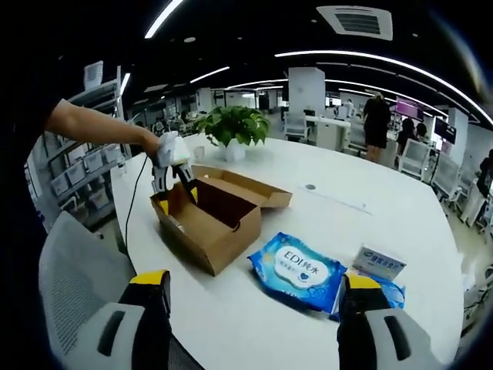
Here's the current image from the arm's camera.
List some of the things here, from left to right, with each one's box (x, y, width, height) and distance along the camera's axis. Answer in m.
brown cardboard box: [151, 166, 141, 110]; 0.438 m
green potted plant: [196, 106, 74, 55]; 0.711 m
white pillar: [196, 88, 17, 25]; 5.171 m
blue wet wipes pack: [248, 233, 99, 80]; 0.281 m
gray mesh chair: [284, 112, 24, 28]; 3.075 m
white pillar: [289, 67, 36, 48]; 4.298 m

